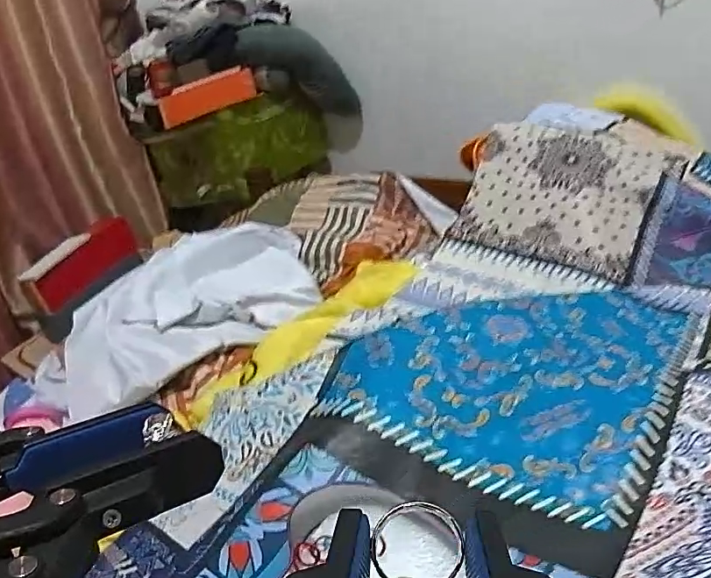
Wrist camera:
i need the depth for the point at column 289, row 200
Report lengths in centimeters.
121.7 cm
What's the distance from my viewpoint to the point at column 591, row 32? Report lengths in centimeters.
123.2 cm
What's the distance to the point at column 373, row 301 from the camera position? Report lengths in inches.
23.8 in
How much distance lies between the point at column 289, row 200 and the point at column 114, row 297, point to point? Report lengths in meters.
0.487 m
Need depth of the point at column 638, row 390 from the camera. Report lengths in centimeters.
30.9 cm
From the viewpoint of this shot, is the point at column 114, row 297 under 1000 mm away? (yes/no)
yes
